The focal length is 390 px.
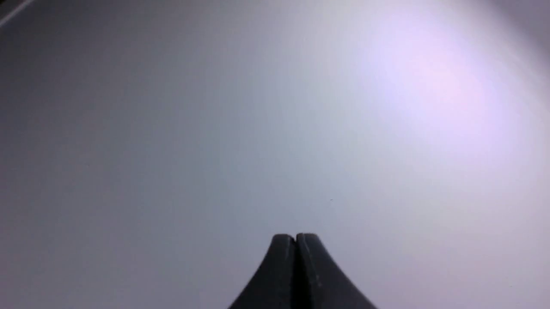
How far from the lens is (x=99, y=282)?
1.092ft

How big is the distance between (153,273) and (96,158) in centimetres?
12.2

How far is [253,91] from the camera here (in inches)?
16.33

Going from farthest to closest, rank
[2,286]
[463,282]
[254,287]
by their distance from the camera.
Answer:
[463,282] → [2,286] → [254,287]

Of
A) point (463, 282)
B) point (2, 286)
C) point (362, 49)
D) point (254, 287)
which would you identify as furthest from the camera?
point (362, 49)

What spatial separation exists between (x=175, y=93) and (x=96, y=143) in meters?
0.09

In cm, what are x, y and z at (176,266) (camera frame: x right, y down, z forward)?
(-9.4, 9.3, 34.4)

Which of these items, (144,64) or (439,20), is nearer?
(144,64)

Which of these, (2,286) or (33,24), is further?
(33,24)

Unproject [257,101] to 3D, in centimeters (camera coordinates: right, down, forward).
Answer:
(-2.7, -6.4, 41.2)

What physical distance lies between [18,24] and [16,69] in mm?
56

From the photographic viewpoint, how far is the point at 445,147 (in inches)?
16.43

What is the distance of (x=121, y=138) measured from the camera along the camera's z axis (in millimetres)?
379

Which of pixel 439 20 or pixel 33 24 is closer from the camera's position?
pixel 33 24

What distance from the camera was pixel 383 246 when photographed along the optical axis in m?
0.37

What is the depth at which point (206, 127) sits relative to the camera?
0.39 m

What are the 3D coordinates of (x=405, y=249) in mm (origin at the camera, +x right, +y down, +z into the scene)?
(117, 85, 373)

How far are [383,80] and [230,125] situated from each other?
0.18 m

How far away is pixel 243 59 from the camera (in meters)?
0.43

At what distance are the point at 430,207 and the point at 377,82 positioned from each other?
0.15 metres

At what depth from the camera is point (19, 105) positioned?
377mm

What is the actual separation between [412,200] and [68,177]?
1.081 ft

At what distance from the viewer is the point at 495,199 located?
15.81 inches
